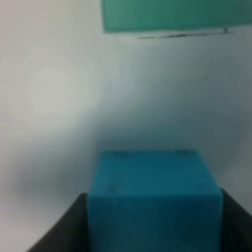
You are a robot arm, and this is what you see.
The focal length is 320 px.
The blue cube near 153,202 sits 10.1 cm from the camera.
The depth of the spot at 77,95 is 12.3 cm.
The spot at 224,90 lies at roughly 12.2 cm from the camera.
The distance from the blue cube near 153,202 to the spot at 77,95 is 5.0 cm.
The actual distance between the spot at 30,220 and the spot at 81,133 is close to 4.0 cm.
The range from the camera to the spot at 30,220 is 9.7 cm.
